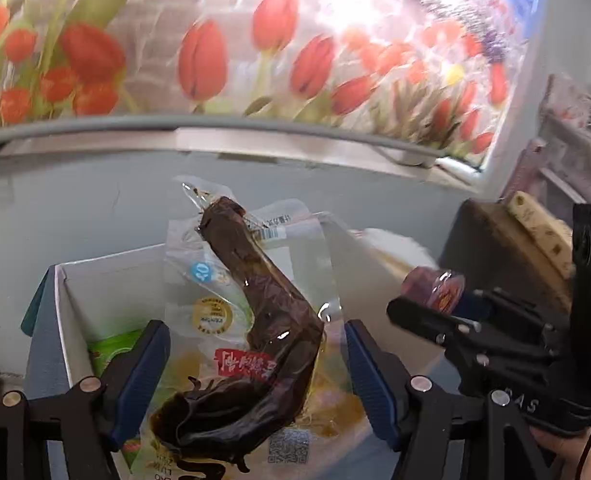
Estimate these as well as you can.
Pixel [439, 154] is how far from the camera (m)? Reply in plain English.
Estimated at 0.592 metres.
Roughly how far is pixel [137, 217] from pixel [242, 362] in the actual scene (m)? Reply in plain English.
0.368 metres
Say how far pixel [439, 154] is from pixel [377, 185]. Report lengths in m. Reply in plain English.
Estimated: 0.205 metres.
Quick check: how far is pixel [410, 80] from pixel [316, 400] (m)? Reply in plain English.
Straight line: 0.501 metres.
How far away from the viewer does pixel [410, 80] sit (m)? Reply in plain English.
It's about 0.427 metres away.
Compute the depth of pixel [316, 400] in camera coordinates. Report lengths in m. Reply in plain English.
Approximately 0.104 metres.
